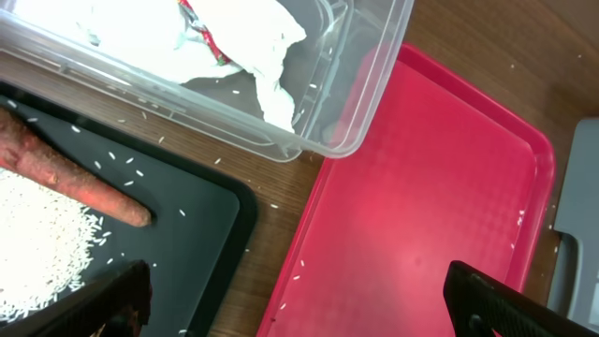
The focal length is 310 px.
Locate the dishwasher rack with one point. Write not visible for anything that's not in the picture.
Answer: not visible
How far from the camera would you say the point at (x=211, y=14) is? Reply in plain English.
Answer: Looking through the camera, the point at (x=211, y=14) is about 23.5 cm away.
Any idea how far the point at (x=328, y=75) is from the point at (x=375, y=53)? Reply in plain English.
Answer: Measured point to point, the point at (x=328, y=75) and the point at (x=375, y=53) are 9.0 cm apart.
